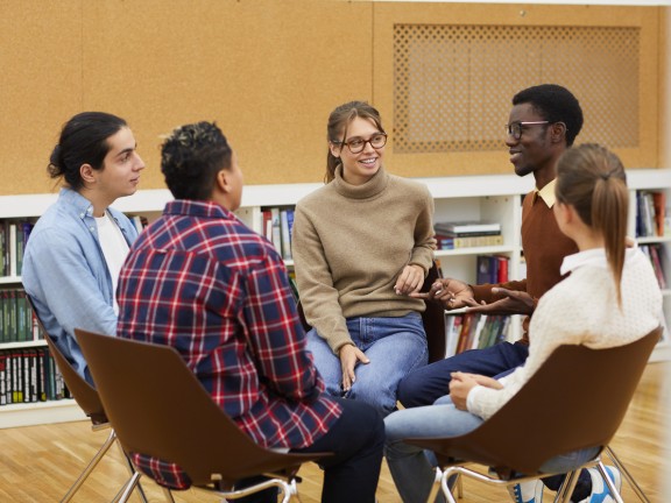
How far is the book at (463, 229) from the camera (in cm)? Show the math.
Endpoints: (434, 229), (501, 229)
Physical size ≈ 31.9 cm
Size in the image = 501 - 434 = 67 px
Focal length ≈ 1120 px
Depth = focal length × physical size / size in the image = 1120 × 31.9 / 67 = 533.3 cm
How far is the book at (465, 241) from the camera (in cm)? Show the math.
Endpoints: (436, 243), (503, 241)
Physical size ≈ 31.6 cm
Size in the image = √((503 - 436)² + (243 - 241)²) = 67 px
Depth = focal length × physical size / size in the image = 1120 × 31.6 / 67 = 528.2 cm
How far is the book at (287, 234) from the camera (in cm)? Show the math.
Endpoints: (287, 208), (287, 260)
Physical size ≈ 22.9 cm
Size in the image = 260 - 208 = 52 px
Depth = focal length × physical size / size in the image = 1120 × 22.9 / 52 = 493.2 cm
